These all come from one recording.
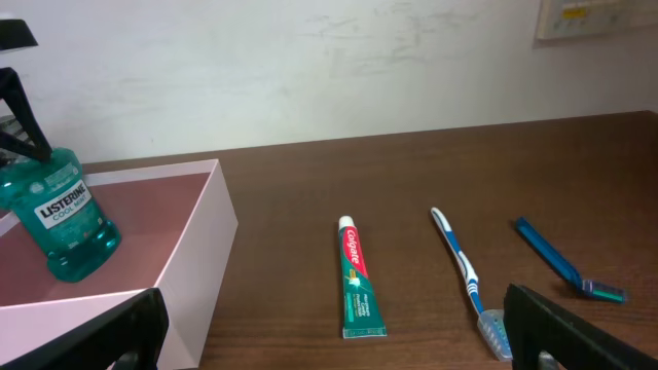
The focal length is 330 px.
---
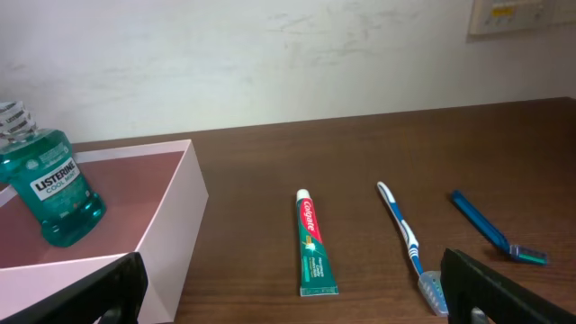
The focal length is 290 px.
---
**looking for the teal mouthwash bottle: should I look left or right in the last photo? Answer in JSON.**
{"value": "left"}

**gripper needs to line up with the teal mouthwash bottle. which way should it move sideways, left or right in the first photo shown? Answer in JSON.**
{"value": "left"}

